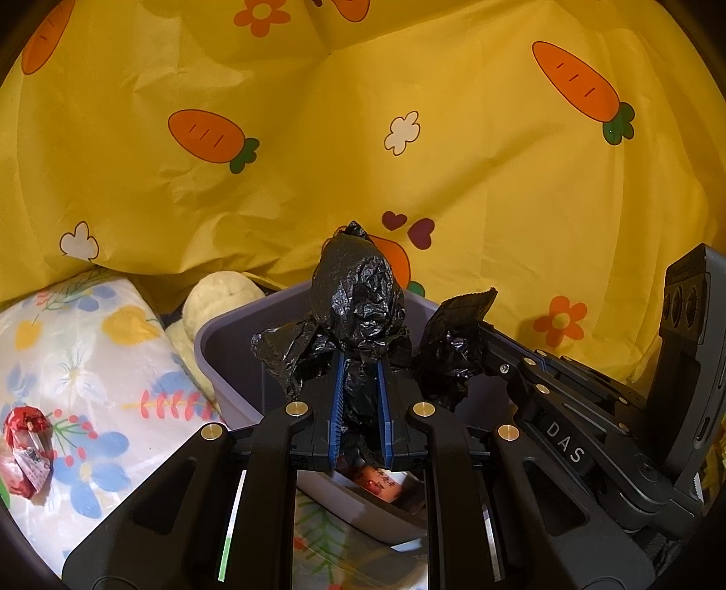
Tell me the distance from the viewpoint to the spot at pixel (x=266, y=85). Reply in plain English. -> That's 331 mm.
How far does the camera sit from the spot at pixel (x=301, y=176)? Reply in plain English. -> It's 452 mm away.
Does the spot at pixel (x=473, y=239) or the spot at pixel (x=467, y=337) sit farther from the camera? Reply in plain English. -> The spot at pixel (x=473, y=239), it's more distant.
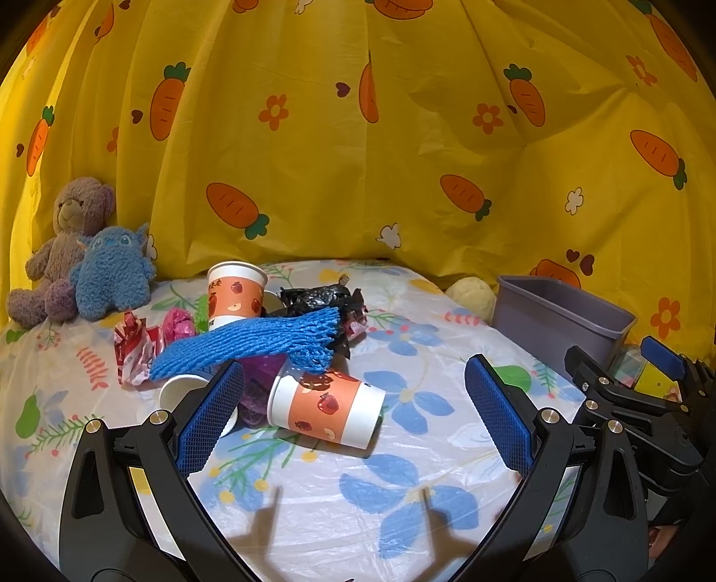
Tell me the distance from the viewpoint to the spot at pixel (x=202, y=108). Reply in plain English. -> That's 379 mm.
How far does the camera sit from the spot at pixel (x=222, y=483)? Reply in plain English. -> It's 147 mm away.
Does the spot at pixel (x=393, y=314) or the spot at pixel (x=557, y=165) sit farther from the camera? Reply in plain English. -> The spot at pixel (x=557, y=165), it's more distant.
